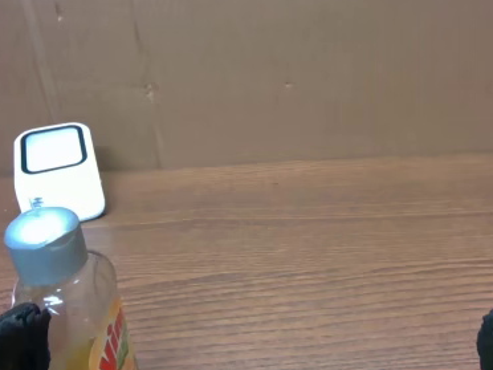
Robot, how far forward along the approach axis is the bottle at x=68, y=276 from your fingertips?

Roughly 3.2 inches.

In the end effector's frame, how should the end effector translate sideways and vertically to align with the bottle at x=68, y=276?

Left 3.6 inches, down 2.0 inches.

